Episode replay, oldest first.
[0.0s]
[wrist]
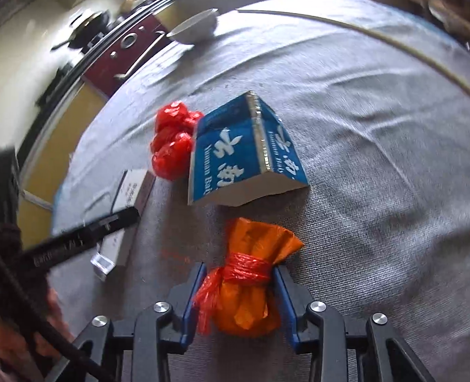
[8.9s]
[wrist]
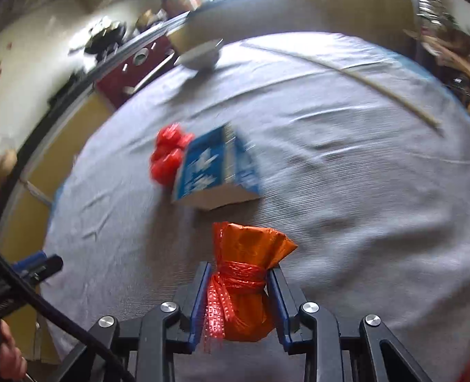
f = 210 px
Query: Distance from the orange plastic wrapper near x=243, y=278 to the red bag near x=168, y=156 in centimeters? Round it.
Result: 15 cm
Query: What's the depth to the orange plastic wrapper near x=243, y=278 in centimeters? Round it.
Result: 11 cm
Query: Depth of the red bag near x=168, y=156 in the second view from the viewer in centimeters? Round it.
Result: 21 cm
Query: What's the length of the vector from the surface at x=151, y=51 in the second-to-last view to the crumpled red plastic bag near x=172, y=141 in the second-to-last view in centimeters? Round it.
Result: 91 cm
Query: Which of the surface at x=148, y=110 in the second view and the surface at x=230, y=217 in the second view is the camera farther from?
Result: The surface at x=148, y=110 in the second view
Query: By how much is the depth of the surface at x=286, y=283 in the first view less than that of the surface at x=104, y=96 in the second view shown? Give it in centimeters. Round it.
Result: 55 cm
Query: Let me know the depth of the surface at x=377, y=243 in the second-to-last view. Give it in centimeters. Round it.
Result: 10 cm
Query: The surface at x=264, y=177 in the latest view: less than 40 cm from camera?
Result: Yes
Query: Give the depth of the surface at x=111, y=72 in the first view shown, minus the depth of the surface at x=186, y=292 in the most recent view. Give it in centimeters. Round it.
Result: 53 cm
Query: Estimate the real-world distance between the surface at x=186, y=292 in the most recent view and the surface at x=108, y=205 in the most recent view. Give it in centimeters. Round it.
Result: 26 cm
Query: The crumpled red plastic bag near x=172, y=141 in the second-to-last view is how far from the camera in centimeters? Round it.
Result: 16 cm
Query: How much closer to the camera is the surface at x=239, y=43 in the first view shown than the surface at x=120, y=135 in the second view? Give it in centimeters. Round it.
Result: 14 cm
